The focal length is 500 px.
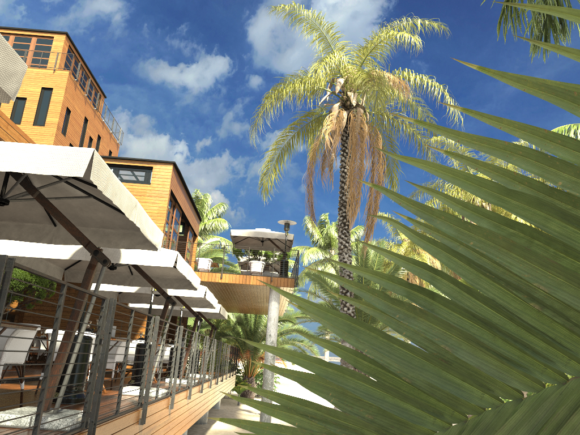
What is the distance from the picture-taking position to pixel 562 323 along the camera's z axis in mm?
343

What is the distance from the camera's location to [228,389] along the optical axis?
1921cm

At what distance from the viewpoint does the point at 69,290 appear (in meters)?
16.5

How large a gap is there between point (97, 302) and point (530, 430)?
57.8ft

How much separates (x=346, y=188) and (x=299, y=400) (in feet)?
46.7

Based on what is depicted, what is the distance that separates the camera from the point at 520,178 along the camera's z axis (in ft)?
1.27

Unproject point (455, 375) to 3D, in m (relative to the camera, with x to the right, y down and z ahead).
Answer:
(0.14, 0.14, 0.41)

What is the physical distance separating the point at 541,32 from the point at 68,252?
11.0 metres

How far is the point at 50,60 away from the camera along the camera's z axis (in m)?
29.3

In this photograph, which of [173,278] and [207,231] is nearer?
[173,278]

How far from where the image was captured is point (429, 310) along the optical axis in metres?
0.45

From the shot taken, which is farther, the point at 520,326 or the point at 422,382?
the point at 422,382

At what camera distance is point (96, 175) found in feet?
11.2

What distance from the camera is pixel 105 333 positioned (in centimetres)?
396

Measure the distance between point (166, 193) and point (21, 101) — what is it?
14995mm

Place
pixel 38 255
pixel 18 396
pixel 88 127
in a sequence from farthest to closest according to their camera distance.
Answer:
pixel 88 127
pixel 38 255
pixel 18 396

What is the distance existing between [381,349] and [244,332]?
30.9 m

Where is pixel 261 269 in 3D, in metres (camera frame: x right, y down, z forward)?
(-1.05, 2.29, 18.74)

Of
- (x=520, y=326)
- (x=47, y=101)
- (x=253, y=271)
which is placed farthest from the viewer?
(x=47, y=101)

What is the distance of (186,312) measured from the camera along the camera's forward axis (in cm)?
1528

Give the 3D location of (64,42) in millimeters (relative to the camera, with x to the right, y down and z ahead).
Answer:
(-13371, -9808, 29825)

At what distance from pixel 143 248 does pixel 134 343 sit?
4.74 meters

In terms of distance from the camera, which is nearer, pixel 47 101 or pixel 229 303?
pixel 229 303
